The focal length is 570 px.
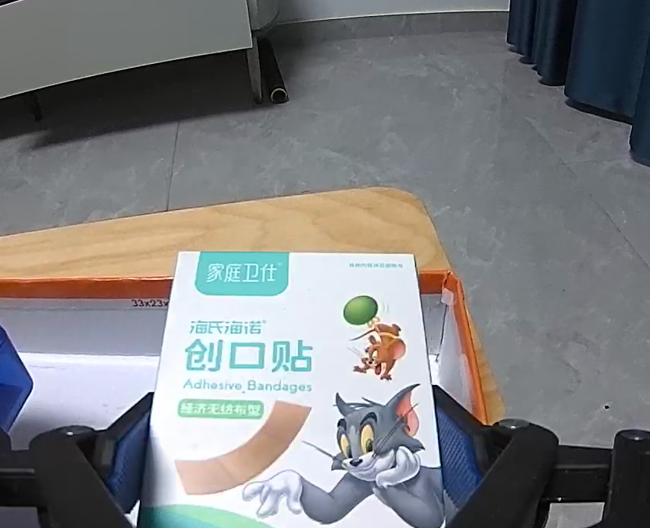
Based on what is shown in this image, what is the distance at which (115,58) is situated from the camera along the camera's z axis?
3.491 feet

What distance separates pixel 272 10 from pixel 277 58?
264mm

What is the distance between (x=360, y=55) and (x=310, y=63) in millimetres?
147

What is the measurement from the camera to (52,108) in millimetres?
1389

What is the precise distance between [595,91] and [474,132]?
338 millimetres

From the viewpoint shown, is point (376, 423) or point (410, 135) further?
point (410, 135)

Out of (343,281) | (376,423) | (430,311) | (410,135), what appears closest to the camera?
(376,423)

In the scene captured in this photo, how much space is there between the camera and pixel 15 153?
1.246 m

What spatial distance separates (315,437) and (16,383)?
11.5 centimetres

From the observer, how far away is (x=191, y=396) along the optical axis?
11.9cm

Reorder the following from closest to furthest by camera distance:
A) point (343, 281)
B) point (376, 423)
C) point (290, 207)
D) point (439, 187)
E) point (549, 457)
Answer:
point (549, 457), point (376, 423), point (343, 281), point (290, 207), point (439, 187)

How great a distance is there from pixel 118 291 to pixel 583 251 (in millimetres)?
828

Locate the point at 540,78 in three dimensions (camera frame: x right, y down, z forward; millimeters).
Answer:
(567, -479, 1355)

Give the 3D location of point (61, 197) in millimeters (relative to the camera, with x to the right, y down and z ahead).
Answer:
(-538, -138, 1076)

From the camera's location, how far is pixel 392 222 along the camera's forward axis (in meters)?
0.327

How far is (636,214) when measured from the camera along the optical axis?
3.089ft

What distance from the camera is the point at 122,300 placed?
0.756 ft

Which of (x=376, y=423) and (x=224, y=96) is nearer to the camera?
(x=376, y=423)

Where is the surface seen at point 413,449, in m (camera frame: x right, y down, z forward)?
(0.019, 0.039, 0.114)

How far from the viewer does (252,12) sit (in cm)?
111.2

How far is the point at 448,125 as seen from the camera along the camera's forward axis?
1.193m

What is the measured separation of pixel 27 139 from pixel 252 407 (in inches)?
56.53

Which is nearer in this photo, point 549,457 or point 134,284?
point 549,457
